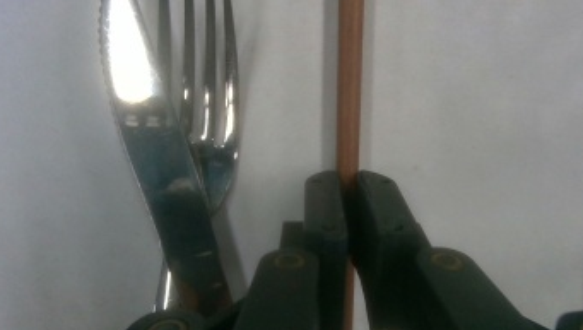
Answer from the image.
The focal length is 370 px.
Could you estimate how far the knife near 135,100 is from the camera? 9.7 centimeters
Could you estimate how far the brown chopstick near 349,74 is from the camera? 10.3 centimeters
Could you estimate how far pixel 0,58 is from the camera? 10.5 centimeters
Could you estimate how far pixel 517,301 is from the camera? 12.2 centimeters
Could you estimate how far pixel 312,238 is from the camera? 7.0 centimeters
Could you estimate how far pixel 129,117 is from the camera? 9.7 centimeters
